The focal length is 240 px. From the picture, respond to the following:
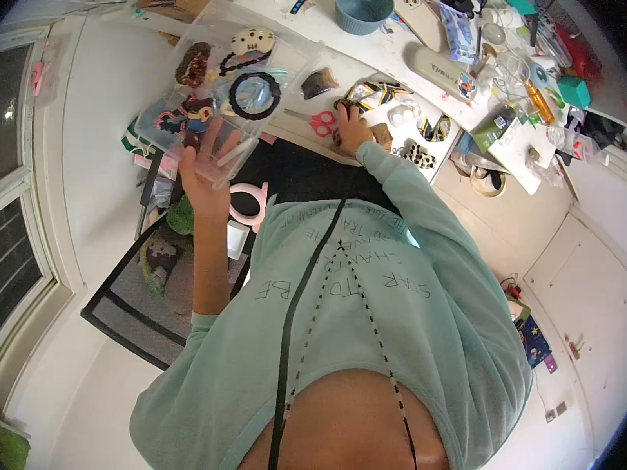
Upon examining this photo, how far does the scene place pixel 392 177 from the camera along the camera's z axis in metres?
0.365

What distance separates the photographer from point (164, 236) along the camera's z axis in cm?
119.6

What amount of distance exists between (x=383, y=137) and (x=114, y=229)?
1.232 meters

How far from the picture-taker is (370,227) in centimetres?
37.6

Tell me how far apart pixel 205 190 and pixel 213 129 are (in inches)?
3.51

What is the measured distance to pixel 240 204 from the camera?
831 millimetres

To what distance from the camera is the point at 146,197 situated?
65.2 centimetres

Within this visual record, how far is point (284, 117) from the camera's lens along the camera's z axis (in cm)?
50.4

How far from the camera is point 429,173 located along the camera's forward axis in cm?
53.1

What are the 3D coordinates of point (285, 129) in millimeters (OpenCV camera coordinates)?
(-62, -241, 510)

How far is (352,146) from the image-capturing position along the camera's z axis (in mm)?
453

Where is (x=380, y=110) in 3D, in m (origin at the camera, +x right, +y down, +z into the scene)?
(0.158, -0.283, 0.483)

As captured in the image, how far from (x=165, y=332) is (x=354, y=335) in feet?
2.209

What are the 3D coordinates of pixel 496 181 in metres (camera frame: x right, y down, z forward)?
(0.807, -0.240, 0.808)

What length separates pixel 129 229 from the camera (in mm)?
944

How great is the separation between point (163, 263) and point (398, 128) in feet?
4.422
